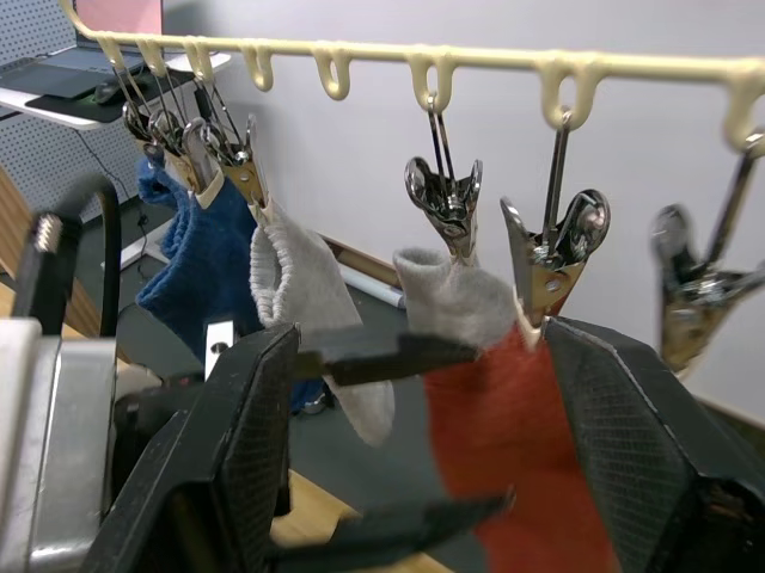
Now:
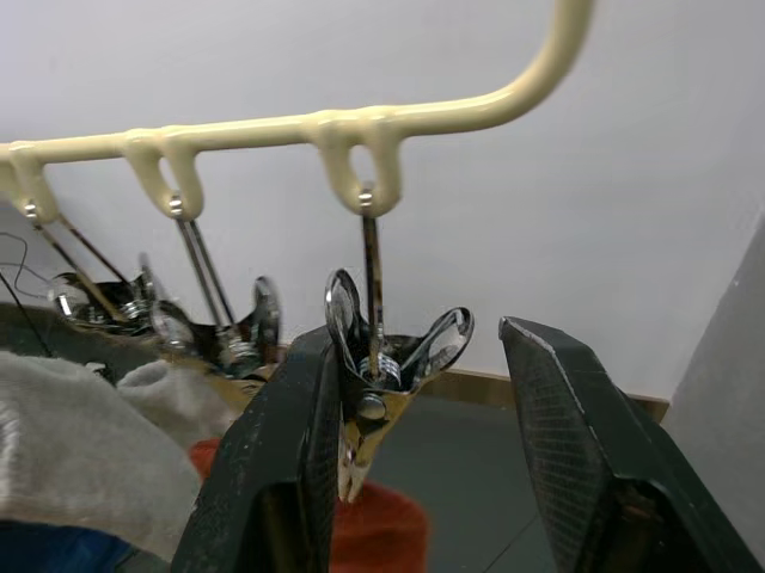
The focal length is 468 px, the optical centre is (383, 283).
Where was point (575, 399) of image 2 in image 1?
on the gripper
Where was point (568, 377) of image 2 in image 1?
on the gripper
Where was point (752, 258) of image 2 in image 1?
out of view
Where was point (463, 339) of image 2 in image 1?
moved
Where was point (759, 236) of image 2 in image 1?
out of view
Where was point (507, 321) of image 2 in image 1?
on the gripper
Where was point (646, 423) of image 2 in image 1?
on the gripper
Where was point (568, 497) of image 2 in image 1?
on the gripper
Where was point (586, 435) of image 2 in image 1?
on the gripper
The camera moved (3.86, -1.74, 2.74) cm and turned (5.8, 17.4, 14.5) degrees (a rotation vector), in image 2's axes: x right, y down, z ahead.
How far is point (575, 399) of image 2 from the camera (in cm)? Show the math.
Same point in image 1: it moves with the camera, so can't triangulate
Depth ~ 6.9 cm
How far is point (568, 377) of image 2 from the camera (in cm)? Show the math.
Same point in image 1: it moves with the camera, so can't triangulate
Depth ~ 7.3 cm
